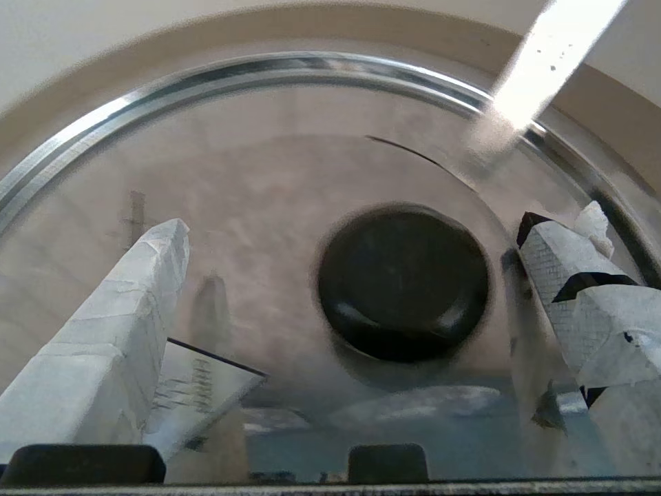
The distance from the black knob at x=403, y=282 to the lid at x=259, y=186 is 7 cm.
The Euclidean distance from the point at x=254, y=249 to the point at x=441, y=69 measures 10 cm.
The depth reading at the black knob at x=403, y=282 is 11 cm.
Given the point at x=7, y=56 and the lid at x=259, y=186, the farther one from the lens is the point at x=7, y=56.
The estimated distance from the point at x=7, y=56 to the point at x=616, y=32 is 27 cm.
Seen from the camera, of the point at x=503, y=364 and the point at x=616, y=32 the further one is the point at x=616, y=32.
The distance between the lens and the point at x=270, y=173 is 16 cm.
